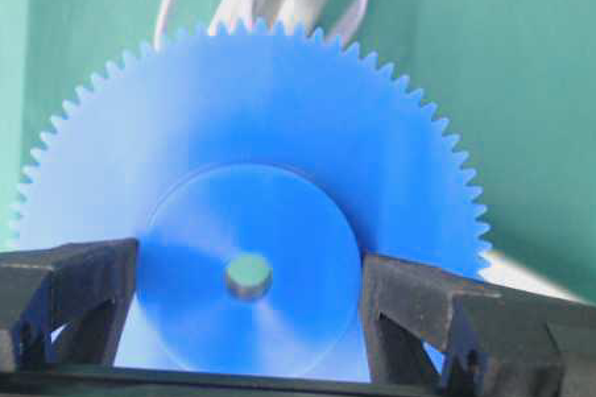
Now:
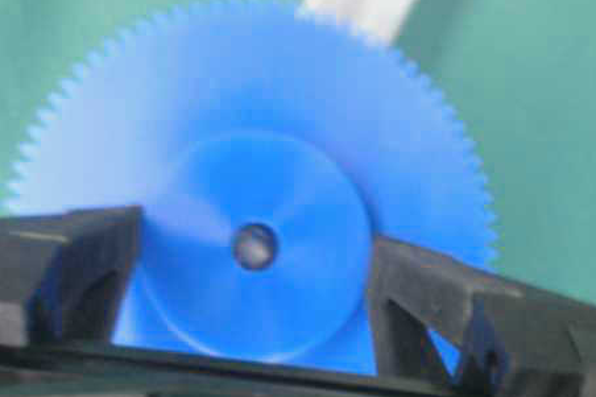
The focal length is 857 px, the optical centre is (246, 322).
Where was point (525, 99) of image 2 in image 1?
out of view
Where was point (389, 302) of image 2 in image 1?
moved
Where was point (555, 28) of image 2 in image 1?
out of view
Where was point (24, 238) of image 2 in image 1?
moved
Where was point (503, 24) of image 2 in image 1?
out of view
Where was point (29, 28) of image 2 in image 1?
out of view
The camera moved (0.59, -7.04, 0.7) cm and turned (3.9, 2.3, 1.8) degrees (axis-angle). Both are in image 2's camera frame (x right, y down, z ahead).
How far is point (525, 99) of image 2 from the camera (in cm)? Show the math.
Match in image 1: out of view, so can't triangulate
Depth ≈ 29.8 cm
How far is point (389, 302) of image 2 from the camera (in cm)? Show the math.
Match in image 1: it moved, so can't triangulate
Depth ≈ 17.1 cm
